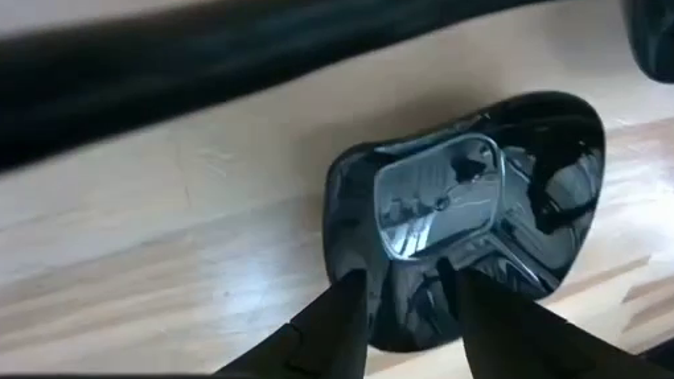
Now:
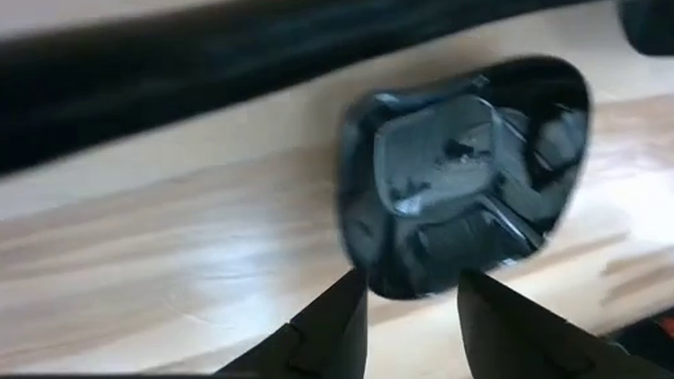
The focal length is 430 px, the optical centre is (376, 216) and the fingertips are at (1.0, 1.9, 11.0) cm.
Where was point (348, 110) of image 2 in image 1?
[339, 161]
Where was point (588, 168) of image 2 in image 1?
[604, 197]
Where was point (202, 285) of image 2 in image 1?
[196, 345]
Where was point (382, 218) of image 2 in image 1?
[382, 266]
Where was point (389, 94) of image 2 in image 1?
[382, 144]
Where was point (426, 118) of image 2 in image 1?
[423, 157]
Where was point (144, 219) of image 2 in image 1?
[127, 282]
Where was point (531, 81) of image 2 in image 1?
[536, 118]
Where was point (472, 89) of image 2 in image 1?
[473, 127]
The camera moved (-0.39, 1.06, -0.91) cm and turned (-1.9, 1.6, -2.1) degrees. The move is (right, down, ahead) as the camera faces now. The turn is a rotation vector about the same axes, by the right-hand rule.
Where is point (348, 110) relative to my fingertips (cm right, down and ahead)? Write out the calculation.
Match in image 1: (339, 161)
Lens distortion: small
Corrected for the turn = (339, 161) rotated by (1.9, -1.6, 2.1) degrees = (329, 145)
Shift in y = 145 - 110 = 35 px
Pixels from centre = 145 - 216 = -71 px
Depth = (focal length · move down - pixels from centre · move ahead) / shift = (430 · 1.06 - (-71) · (-0.91)) / 35 = (455.8 - 64.61) / 35 = 391.19 / 35 = 11.2 cm
Right of the camera = (x - centre x) · depth / focal length = (348 - 376) · 11.2 / 430 = -0.7 cm
Down from the camera = (y - centre y) · depth / focal length = (110 - 216) · 11.2 / 430 = -2.8 cm
Offset = (right, down, depth) - fingertips = (-0.7, -2.8, 11.2) - (1.0, 1.9, 11.0) = (-1.7, -4.7, 0.2) cm
Would the fingertips close on that exact spot? no
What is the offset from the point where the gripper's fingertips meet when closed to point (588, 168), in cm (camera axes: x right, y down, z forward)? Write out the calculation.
Match in image 1: (604, 197)
Lens distortion: small
Corrected for the turn = (604, 197) rotated by (1.9, -1.6, 2.1) degrees = (590, 191)
Shift in y = 191 - 168 = 23 px
Pixels from centre = 191 - 216 = -25 px
Depth = (focal length · move down - pixels from centre · move ahead) / shift = (430 · 1.06 - (-25) · (-0.91)) / 23 = (455.8 - 22.75) / 23 = 433.05 / 23 = 18.8 cm
Right of the camera = (x - centre x) · depth / focal length = (588 - 376) · 18.8 / 430 = 9.3 cm
Down from the camera = (y - centre y) · depth / focal length = (168 - 216) · 18.8 / 430 = -2.1 cm
Offset = (right, down, depth) - fingertips = (9.3, -2.1, 18.8) - (1.0, 1.9, 11.0) = (8.3, -4.0, 7.8) cm
Would the fingertips close on that exact spot? no
